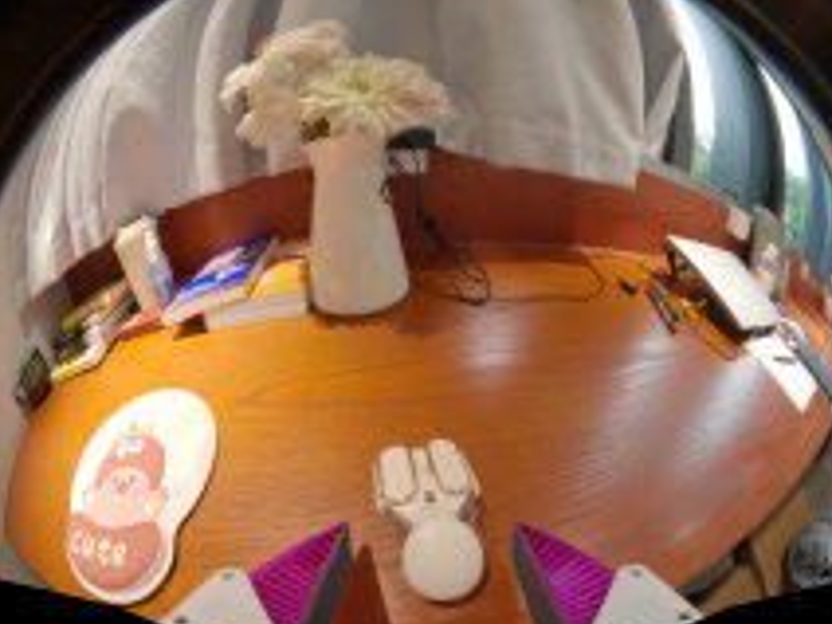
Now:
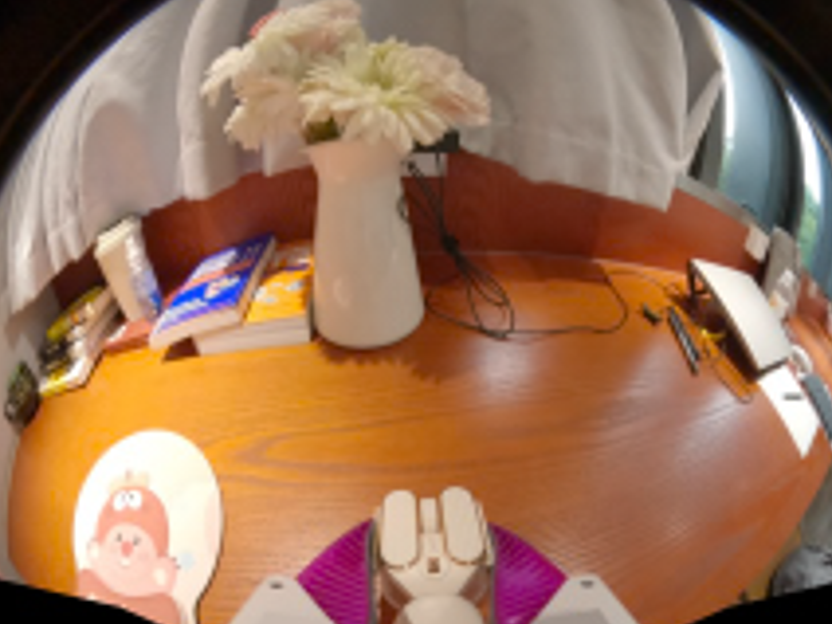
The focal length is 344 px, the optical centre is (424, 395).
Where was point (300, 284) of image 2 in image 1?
[299, 269]
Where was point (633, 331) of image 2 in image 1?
[610, 299]
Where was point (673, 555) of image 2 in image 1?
[663, 483]
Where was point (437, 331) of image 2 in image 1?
[421, 301]
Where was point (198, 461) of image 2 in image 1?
[199, 407]
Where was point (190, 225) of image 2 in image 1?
[201, 226]
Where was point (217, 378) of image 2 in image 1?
[223, 347]
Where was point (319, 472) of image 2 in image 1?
[309, 409]
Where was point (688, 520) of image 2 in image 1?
[676, 452]
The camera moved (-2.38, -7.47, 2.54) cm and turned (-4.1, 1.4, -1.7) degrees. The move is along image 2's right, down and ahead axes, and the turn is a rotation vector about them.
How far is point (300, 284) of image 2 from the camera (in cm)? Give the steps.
Match in image 1: (299, 269)
Lens distortion: too large to triangulate
Depth ≈ 38.5 cm
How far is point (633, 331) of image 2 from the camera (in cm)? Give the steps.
Match in image 1: (610, 299)
Lens distortion: too large to triangulate
Depth ≈ 41.4 cm
